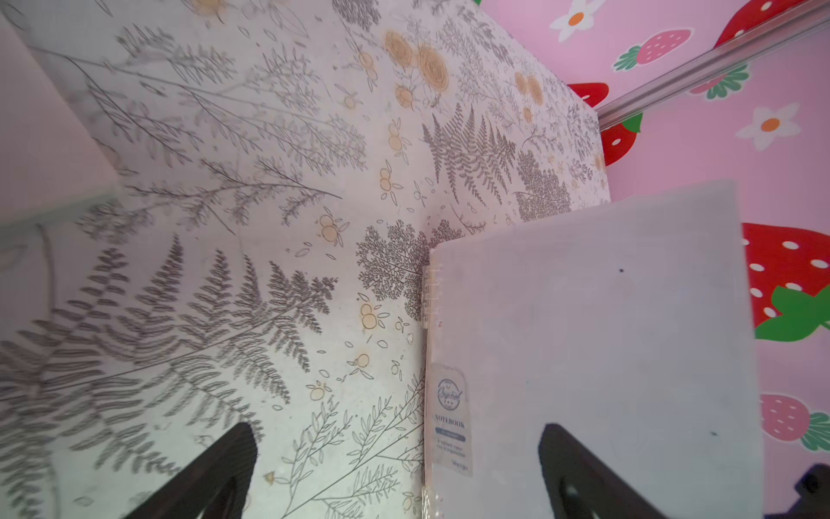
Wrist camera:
Prompt: To move the white notebook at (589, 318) toward the frame edge it is already nearest, should the wrist yaw left or right?
(a) right (b) left
Response: (b)

Prompt: Going by the picture, should the white notebook be shifted right or left to make it more off-centre?
(a) right (b) left
Response: (a)

